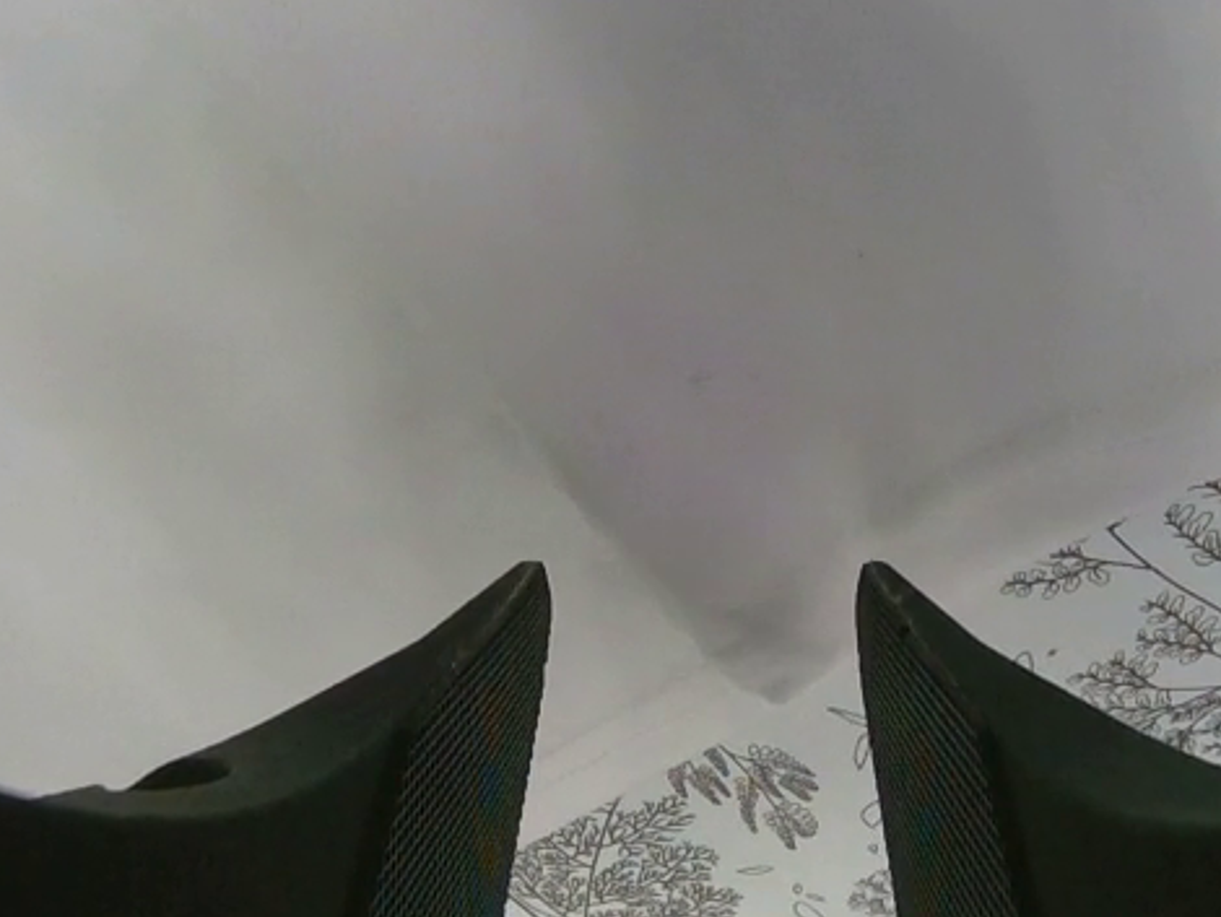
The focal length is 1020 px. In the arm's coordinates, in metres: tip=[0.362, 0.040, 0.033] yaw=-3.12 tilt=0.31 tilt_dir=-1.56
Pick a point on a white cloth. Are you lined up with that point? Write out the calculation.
White cloth: at (702, 211)
Going straight down, the gripper lands at: (699, 492)
Gap right in the image ≈ 0.001 m
Gap up in the image ≈ 0.048 m
Image right, in the arm's axes = (cos(yaw), sin(yaw)) = (cos(-3.12), sin(-3.12)) = (-1.000, -0.022)
Image up, in the arm's axes = (-sin(yaw), cos(yaw)) = (0.022, -1.000)
Move = gap right × image right + gap up × image up = 0.001 × (-1.000, -0.022) + 0.048 × (0.022, -1.000) = (0.000, -0.048) m
New position = tip + move = (0.362, 0.040) + (0.000, -0.048) = (0.362, -0.008) m
Length of the move = √(0.000² + (-0.048)²) = 0.048 m
Lined up (within 0.02 m)? 0.048 ≥ 0.02, so no
